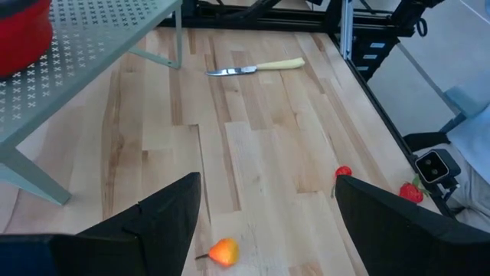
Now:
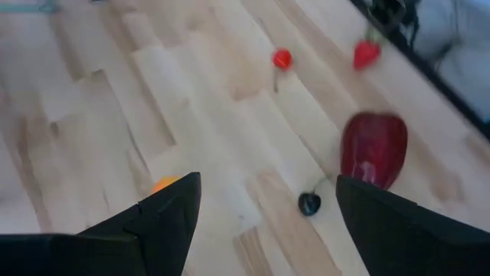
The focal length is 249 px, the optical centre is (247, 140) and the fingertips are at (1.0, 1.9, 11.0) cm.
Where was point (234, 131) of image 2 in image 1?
[291, 218]
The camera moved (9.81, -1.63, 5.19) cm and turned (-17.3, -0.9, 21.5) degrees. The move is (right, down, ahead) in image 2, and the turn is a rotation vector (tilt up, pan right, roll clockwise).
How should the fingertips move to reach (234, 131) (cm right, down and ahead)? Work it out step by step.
In image 1: (291, 218)
Lens distortion: small
With the camera's turn undone = (291, 218) rotated by (17.3, 0.9, -21.5) degrees = (304, 121)
Disparity in x = 304 − 234 = 70 px
Pixels from centre = 304 − 247 = 57 px
Depth = (focal length × move right − pixels from centre × move ahead) ÷ disparity = (249 × 9.81 − 57 × 5.19) ÷ 70 = (2442.69 − 295.83) ÷ 70 = 2146.86 ÷ 70 = 30.7 cm
Right of the camera = (x − centre x) × depth ÷ focal length = (234 − 247) × 30.7 ÷ 249 = -1.6 cm
Down from the camera = (y − centre y) × depth ÷ focal length = (131 − 140) × 30.7 ÷ 249 = -1.1 cm
Offset = (right, down, depth) − fingertips = (-1.6, -1.1, 30.7) − (1.0, 1.9, 11.0) = (-2.6, -3.0, 19.7) cm
Would the fingertips close on that exact spot? no
